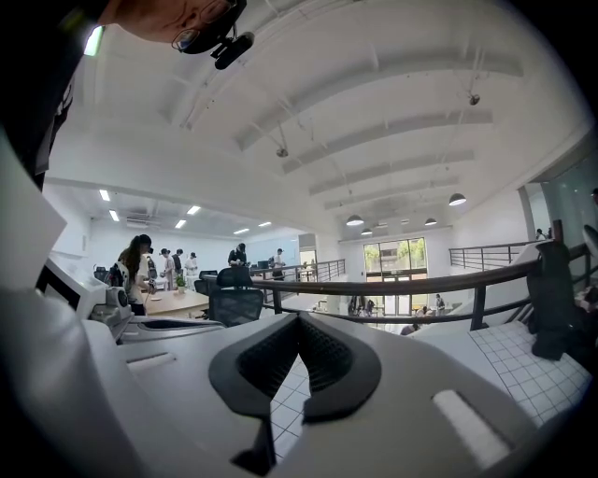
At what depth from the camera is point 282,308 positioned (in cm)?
112.0

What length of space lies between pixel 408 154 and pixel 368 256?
4.194 m

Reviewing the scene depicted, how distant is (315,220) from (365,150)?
282.0 cm

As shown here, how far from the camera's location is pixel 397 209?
204.92 inches

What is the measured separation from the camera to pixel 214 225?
506.6 cm

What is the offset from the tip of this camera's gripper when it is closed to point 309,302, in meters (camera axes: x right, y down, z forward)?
(0.315, 1.784, 3.955)

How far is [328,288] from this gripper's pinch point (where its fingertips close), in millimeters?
827

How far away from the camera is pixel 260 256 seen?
549.9cm

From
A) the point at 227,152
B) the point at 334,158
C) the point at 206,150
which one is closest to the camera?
the point at 206,150

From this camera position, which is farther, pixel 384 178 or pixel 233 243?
pixel 233 243

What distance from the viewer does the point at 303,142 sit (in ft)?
9.010

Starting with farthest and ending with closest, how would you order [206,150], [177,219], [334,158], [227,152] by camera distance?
[177,219] > [334,158] > [227,152] > [206,150]

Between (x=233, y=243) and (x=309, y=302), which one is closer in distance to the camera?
(x=309, y=302)

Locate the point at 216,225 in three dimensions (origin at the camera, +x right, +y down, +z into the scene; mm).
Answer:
(-3300, -636, 5094)

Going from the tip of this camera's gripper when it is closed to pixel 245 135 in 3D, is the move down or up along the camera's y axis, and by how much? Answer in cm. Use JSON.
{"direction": "up", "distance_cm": 213.2}

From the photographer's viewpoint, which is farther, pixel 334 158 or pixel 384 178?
pixel 384 178

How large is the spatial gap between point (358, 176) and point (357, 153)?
3.183 feet

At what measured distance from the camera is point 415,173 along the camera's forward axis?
11.006 ft

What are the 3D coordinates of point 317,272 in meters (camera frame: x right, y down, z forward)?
(0.663, 1.157, 5.195)

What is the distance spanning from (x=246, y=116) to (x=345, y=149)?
85.62 inches

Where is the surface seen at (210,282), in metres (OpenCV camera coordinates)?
(-1.340, 0.619, 1.878)

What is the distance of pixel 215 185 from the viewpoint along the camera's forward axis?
2.178m

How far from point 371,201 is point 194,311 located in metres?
6.096

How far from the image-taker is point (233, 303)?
1.063 metres

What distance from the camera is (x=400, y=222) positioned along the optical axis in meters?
5.154

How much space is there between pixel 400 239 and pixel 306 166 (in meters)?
4.803

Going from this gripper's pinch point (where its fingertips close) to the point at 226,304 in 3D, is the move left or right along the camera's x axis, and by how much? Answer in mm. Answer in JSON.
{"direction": "left", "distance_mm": 612}
